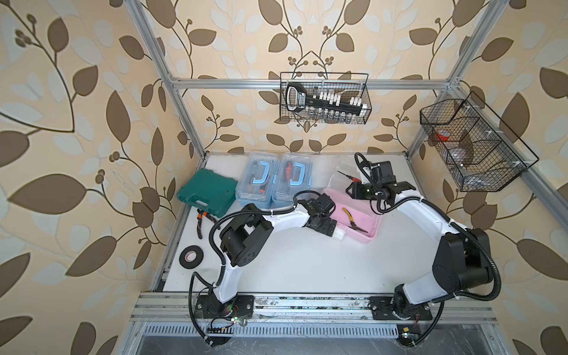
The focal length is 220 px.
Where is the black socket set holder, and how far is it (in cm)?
(297, 100), 88.0 cm
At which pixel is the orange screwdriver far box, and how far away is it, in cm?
(288, 170), 105.5 cm
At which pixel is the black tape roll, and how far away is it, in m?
(198, 260), 0.850 m
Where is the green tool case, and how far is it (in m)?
(214, 193), 1.004 m
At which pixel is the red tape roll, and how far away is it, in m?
(441, 135), 0.821 m
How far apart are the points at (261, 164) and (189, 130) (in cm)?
43.4
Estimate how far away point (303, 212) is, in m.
0.651
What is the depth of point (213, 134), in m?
1.165
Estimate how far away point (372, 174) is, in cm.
73.1
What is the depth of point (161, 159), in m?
0.909
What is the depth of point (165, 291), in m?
0.793
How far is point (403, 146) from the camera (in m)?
1.233
